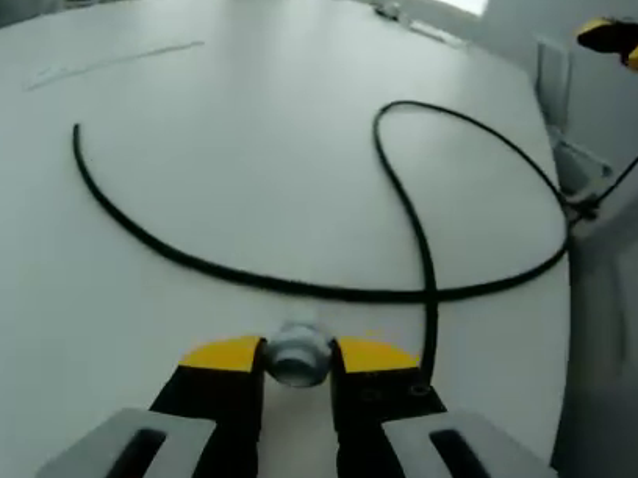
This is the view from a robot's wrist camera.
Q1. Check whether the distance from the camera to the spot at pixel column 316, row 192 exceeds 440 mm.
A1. no

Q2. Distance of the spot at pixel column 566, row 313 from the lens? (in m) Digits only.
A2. 0.200

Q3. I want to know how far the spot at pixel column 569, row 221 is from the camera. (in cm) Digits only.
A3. 29.9

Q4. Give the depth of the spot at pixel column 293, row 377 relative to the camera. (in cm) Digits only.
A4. 10.1

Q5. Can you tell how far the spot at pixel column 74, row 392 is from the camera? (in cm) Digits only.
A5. 10.4

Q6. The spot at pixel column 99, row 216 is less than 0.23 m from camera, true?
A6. yes

